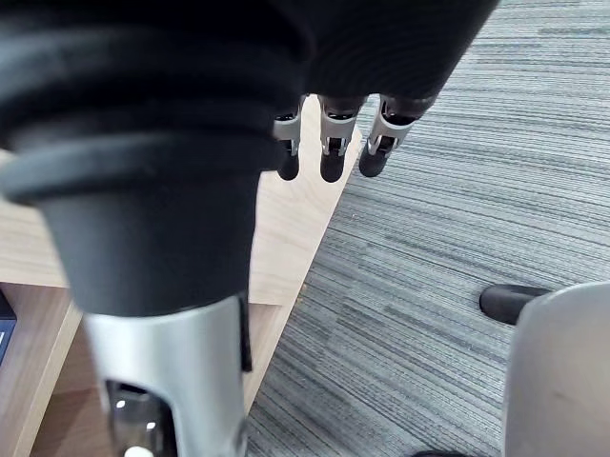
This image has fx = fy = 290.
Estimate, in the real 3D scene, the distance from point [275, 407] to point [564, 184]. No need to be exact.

About 731 millimetres apart.

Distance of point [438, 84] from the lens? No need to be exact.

81 millimetres or so.

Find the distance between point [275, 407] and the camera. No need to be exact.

667 millimetres from the camera.

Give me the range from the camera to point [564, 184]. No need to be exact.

Roughly 492 millimetres from the viewpoint.

